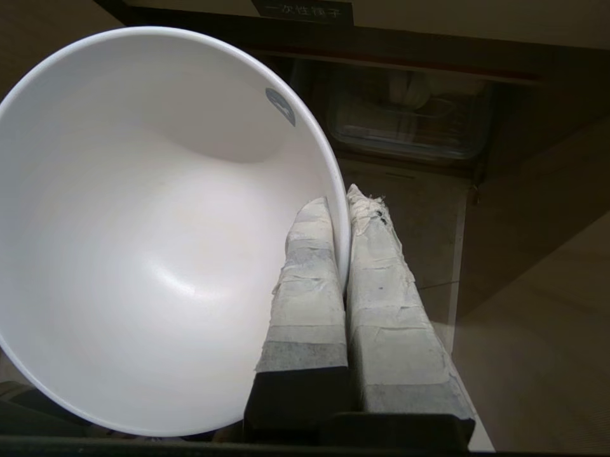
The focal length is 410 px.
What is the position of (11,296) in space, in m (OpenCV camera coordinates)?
(-0.103, 0.024, 0.143)

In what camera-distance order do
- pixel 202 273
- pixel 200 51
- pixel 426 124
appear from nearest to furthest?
1. pixel 200 51
2. pixel 202 273
3. pixel 426 124

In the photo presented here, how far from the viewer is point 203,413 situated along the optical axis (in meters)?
0.139

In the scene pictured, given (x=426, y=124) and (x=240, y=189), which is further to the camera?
(x=426, y=124)

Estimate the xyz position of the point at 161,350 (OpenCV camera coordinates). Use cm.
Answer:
(-5.8, 5.0, 16.5)

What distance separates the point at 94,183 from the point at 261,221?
0.069 m

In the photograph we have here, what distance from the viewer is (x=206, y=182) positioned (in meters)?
0.180

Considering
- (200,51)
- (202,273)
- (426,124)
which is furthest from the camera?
(426,124)

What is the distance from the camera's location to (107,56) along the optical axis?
0.136 m

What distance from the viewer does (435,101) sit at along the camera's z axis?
0.737 m

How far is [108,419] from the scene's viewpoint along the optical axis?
0.134 meters

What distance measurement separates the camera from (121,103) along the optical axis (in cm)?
15.4

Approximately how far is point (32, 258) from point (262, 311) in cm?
9.0

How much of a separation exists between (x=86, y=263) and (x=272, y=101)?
10.0cm

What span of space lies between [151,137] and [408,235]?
89.3cm

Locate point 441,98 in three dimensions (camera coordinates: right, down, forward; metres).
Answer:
(0.245, -0.232, 0.730)

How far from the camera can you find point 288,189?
16.5 centimetres

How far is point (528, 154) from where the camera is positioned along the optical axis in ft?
1.659

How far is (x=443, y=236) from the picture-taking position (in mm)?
993

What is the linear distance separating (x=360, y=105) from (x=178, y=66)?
26.55 inches

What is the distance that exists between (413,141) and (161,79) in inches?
25.91

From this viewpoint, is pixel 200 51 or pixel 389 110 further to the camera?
pixel 389 110
